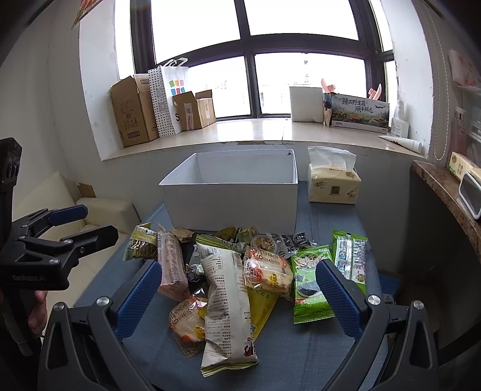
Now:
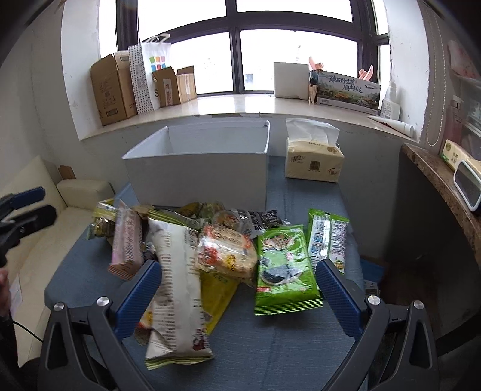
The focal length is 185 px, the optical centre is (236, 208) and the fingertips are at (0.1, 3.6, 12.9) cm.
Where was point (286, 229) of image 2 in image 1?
[315, 249]
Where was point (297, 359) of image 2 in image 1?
[329, 359]
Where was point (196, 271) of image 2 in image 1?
[245, 288]
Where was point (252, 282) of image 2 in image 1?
[289, 296]
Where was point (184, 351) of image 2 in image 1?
[237, 357]
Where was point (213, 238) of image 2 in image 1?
[256, 259]
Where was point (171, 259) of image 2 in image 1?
[224, 279]
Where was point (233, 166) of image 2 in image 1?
[268, 195]
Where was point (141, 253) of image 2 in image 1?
[185, 274]
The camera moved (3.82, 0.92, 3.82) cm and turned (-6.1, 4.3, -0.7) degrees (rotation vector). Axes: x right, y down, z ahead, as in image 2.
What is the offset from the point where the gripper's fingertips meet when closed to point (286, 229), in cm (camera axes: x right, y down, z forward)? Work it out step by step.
Match in image 1: (315, 249)
Lens distortion: too large to triangulate
Estimated depth ≈ 28.6 cm
Right of the camera ≈ 7.9 cm
Down from the camera ≈ 3.3 cm
Offset = (right, down, depth) − fingertips = (7.9, 3.3, 28.6) − (0.1, 3.6, 12.9) = (7.8, -0.3, 15.7) cm
Between the fingers? no
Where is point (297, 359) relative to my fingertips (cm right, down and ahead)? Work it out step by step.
Match in image 1: (329, 359)
Lens distortion: too large to triangulate
Estimated depth ≈ 15.2 cm
Right of the camera ≈ 6.9 cm
Down from the camera ≈ 17.4 cm
Offset = (right, down, depth) − fingertips = (6.9, 17.4, 15.2) − (0.1, 3.6, 12.9) = (6.8, 13.8, 2.3) cm
Between the fingers? no
